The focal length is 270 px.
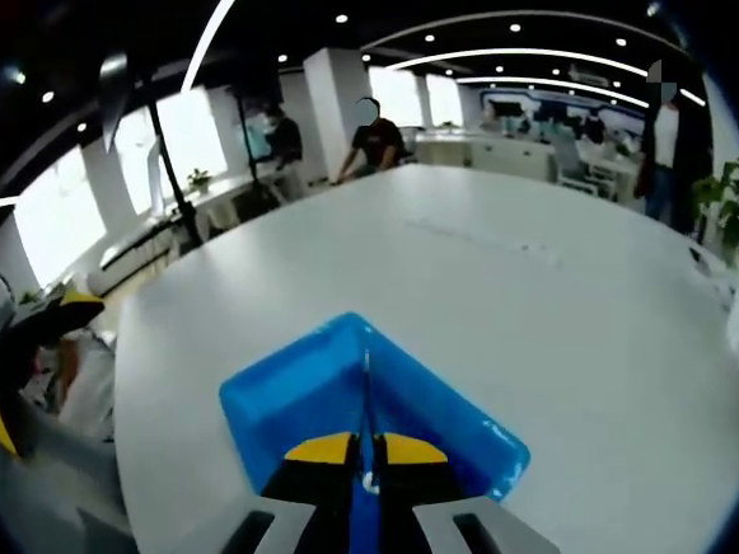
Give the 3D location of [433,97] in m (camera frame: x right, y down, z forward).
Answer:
(1.405, -4.033, 4.891)

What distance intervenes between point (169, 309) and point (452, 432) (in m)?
0.471

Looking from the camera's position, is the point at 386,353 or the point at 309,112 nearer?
the point at 386,353

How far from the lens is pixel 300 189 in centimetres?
210.7

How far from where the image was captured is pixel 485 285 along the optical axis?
306mm

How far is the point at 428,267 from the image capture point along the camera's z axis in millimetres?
358

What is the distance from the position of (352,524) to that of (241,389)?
4.80 inches

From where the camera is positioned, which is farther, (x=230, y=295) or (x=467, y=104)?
(x=467, y=104)

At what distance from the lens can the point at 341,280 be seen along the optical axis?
0.362 metres

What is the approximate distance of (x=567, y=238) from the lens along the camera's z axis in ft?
1.270

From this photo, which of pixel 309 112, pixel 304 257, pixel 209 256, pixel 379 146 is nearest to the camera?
pixel 304 257

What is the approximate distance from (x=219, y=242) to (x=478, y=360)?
0.674m

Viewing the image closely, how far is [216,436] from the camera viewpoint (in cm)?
17.6

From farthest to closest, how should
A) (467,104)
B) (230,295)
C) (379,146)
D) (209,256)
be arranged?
(467,104), (379,146), (209,256), (230,295)

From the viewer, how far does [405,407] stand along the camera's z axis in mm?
180

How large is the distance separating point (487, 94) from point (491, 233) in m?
6.257

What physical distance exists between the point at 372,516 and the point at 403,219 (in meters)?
0.495

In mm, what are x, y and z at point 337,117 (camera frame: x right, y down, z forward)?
(-431, -2265, 3301)

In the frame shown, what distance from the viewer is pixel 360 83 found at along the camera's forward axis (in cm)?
326.2

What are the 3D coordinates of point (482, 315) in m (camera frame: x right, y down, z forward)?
(0.119, 0.039, 0.262)

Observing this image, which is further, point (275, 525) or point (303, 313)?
point (303, 313)

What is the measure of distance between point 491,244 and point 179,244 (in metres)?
2.190

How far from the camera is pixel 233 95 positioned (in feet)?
4.489
